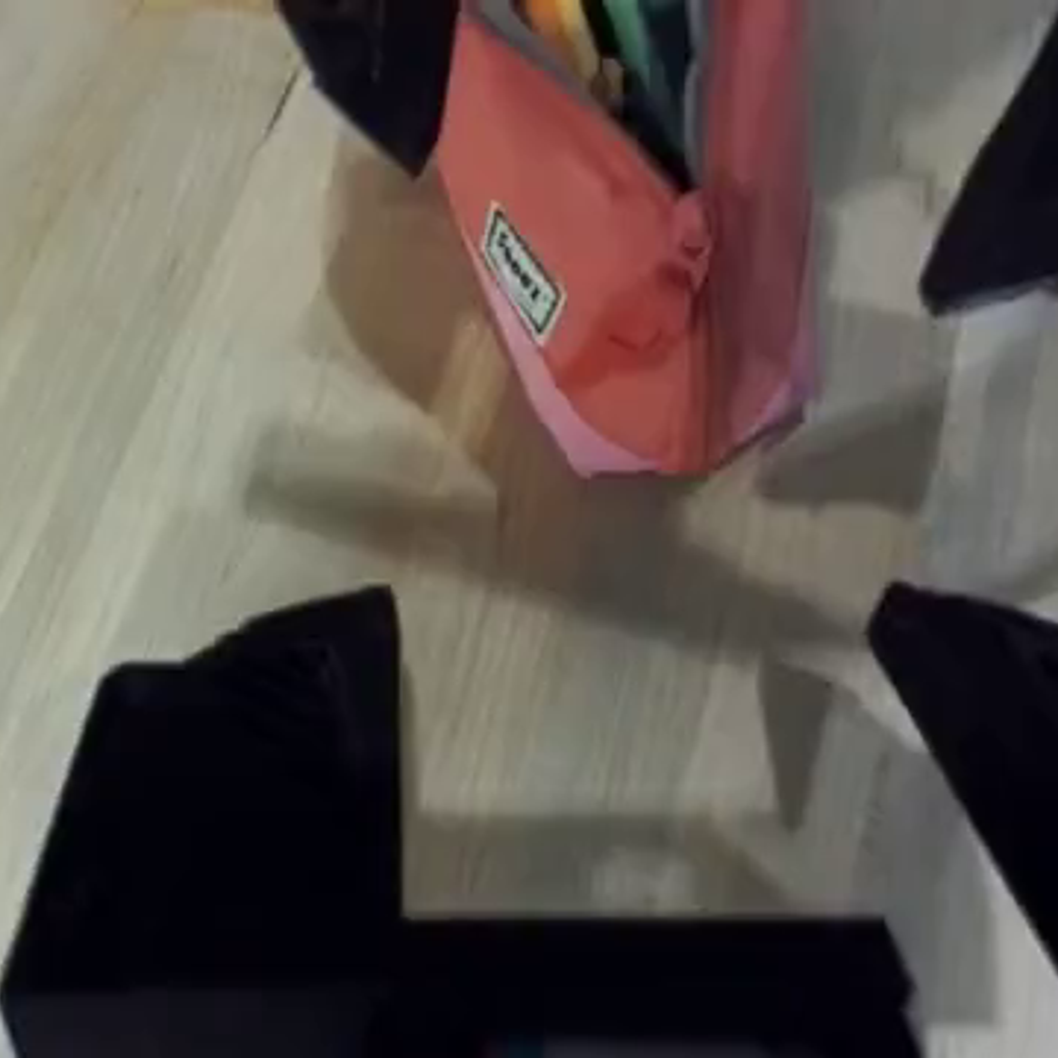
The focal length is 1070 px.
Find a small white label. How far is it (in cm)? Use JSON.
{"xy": [524, 277], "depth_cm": 29.0}
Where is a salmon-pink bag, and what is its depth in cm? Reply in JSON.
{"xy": [642, 277], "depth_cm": 25.0}
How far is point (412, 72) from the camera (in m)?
0.18
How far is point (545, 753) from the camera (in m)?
0.29
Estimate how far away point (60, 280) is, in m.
0.35
